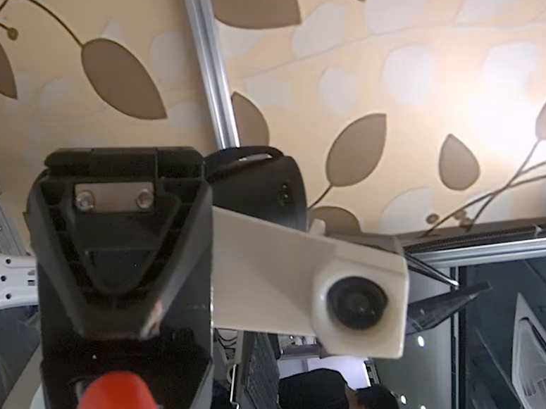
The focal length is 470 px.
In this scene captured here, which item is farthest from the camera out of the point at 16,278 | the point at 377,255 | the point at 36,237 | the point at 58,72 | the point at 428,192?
the point at 428,192

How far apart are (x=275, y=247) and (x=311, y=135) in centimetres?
50.1

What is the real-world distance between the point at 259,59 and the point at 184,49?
0.334ft

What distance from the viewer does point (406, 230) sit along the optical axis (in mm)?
772

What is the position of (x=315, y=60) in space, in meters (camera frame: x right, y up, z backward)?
(0.048, 0.177, -0.648)

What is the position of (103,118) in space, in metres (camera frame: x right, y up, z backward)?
(-0.256, 0.122, -0.674)

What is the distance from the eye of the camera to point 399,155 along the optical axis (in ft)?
2.348

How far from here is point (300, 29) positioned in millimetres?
628

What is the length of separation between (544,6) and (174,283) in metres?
0.642

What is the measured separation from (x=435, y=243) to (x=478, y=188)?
0.091 meters

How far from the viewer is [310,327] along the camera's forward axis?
0.212 meters

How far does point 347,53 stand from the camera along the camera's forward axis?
2.119 ft

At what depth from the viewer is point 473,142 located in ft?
2.337

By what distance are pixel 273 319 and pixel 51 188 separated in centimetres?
10.8

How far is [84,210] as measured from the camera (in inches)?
6.56

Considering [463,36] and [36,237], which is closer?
[36,237]

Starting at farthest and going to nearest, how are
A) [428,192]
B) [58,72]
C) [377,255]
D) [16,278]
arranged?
1. [428,192]
2. [58,72]
3. [16,278]
4. [377,255]

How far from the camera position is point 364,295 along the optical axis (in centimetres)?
20.2

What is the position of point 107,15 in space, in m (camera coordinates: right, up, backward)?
(-0.226, 0.244, -0.607)

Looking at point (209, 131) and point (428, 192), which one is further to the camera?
point (428, 192)

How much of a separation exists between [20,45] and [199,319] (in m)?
0.602

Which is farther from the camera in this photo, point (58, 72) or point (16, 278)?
point (58, 72)

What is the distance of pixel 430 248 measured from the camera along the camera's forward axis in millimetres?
764
